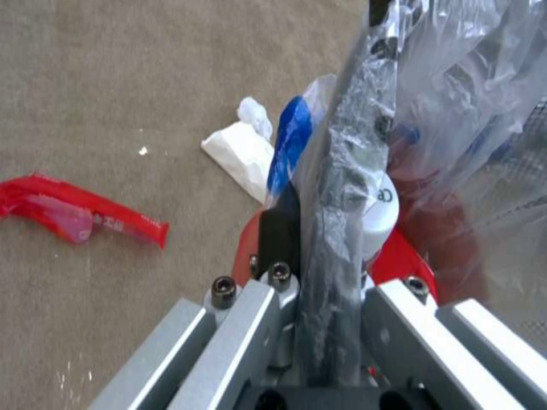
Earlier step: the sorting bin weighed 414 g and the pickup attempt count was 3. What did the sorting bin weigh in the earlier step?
414 g
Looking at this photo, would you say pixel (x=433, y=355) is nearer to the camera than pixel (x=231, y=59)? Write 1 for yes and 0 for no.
1
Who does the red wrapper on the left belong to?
Can't tell from the photo.
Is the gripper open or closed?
The gripper looks partly open, with plastic between its jaws.
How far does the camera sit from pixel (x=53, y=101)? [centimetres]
45.8cm
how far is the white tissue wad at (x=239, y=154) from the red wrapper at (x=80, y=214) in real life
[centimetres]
27.6cm
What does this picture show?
A metal gripper is over a brown surface scattered with litter, including a red wrapper, crumpled white scraps and clear plastic.
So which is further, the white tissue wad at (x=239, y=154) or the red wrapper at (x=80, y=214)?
The white tissue wad
